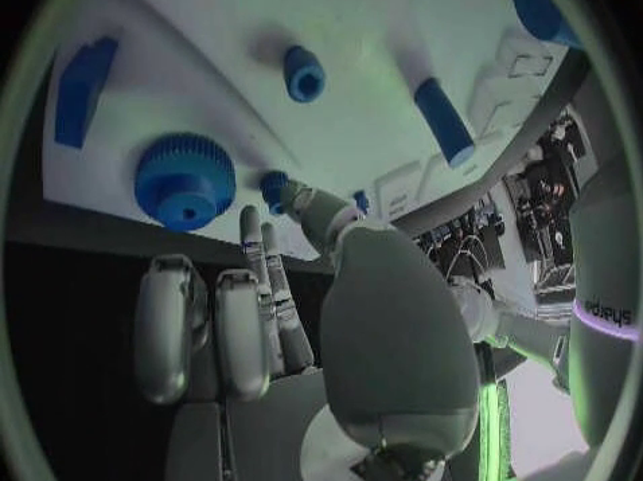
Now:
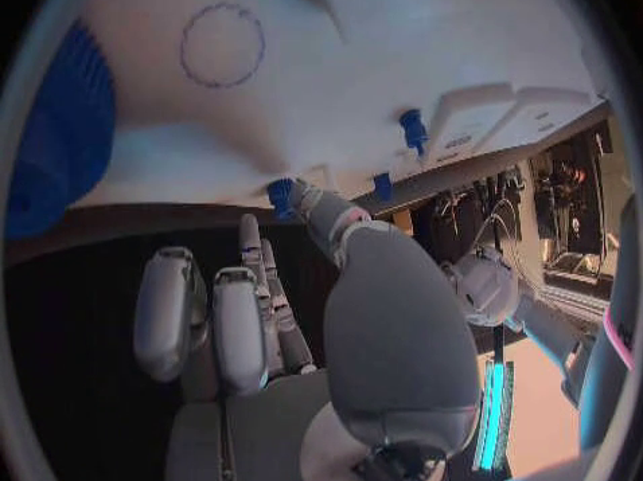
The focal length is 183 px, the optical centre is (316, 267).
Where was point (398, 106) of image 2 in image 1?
[349, 191]
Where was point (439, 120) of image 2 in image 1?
[378, 191]
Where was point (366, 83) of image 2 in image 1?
[328, 186]
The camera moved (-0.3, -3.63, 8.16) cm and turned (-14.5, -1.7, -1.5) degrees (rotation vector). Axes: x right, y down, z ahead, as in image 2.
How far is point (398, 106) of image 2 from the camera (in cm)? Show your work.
Same point in image 1: (349, 191)
Lens distortion: too large to triangulate
Depth ≈ 7.9 cm
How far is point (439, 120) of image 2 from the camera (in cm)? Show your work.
Same point in image 1: (378, 191)
Lens distortion: too large to triangulate
Depth ≈ 9.2 cm
